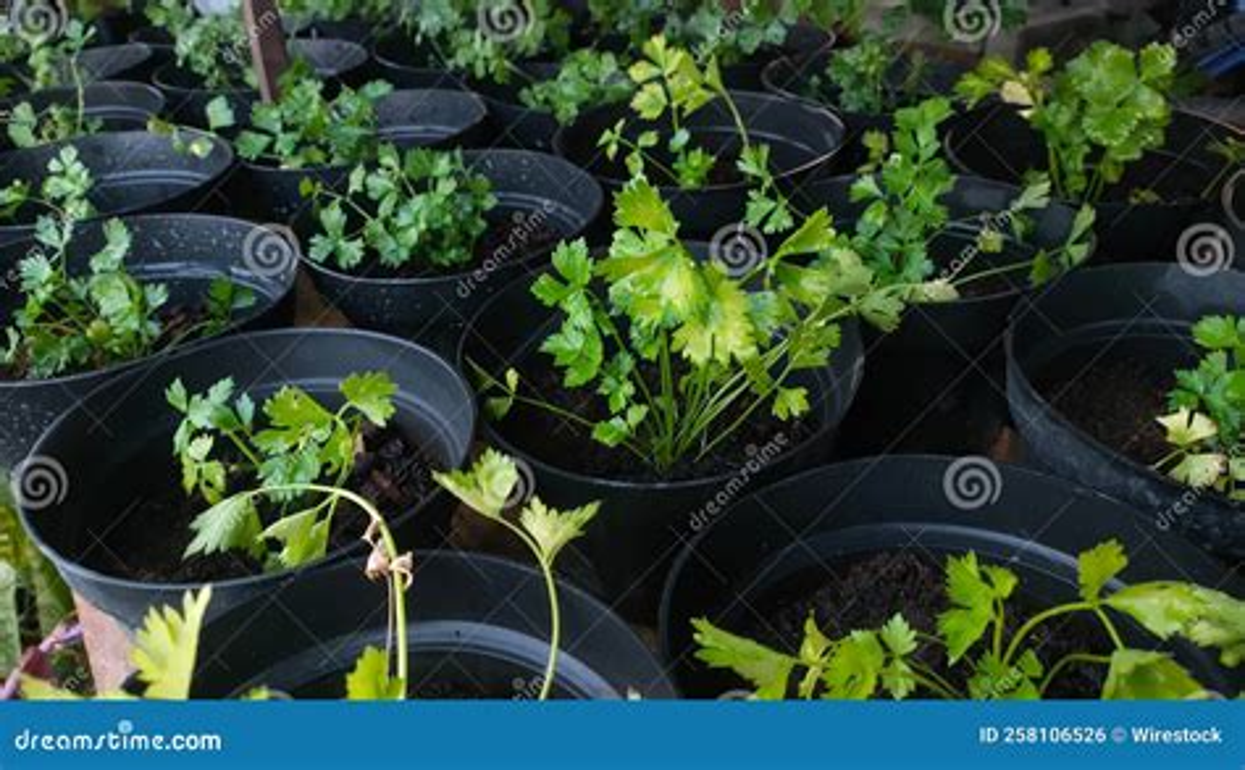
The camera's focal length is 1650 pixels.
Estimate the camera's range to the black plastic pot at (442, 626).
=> About 84.5 cm
